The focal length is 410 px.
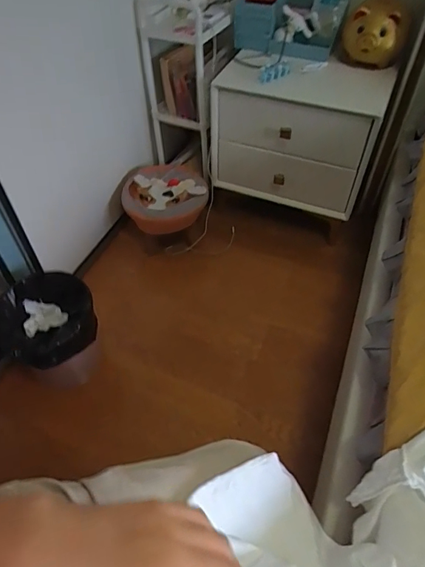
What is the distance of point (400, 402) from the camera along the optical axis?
0.57 meters

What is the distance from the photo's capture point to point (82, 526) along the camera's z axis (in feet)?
0.83

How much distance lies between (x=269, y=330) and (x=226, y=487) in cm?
66.2

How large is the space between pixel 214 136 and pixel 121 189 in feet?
1.04

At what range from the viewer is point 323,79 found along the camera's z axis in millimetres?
1073

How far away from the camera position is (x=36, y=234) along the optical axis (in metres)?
1.44

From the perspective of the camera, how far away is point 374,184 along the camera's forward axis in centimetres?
124.1

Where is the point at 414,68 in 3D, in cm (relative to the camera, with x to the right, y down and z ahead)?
(49.5, -52.6, 100.4)

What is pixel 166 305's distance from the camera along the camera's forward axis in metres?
1.21

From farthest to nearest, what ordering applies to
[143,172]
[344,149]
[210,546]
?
[143,172], [344,149], [210,546]

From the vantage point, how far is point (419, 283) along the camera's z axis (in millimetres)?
675

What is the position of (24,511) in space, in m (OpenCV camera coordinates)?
(-0.116, 0.141, 0.259)

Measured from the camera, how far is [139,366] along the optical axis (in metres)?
1.10

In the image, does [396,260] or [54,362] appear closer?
[396,260]

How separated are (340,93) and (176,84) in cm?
46.0

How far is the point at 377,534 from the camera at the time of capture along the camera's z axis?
489 mm

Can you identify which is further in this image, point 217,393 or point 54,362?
point 217,393

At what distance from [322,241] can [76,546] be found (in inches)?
46.85

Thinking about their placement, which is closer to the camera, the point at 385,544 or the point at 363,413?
the point at 385,544

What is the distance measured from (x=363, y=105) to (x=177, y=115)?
0.55 metres

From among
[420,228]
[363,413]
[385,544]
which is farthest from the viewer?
[420,228]

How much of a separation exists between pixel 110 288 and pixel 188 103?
60.9 cm

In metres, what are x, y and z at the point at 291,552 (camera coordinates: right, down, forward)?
(0.094, 0.321, 0.509)
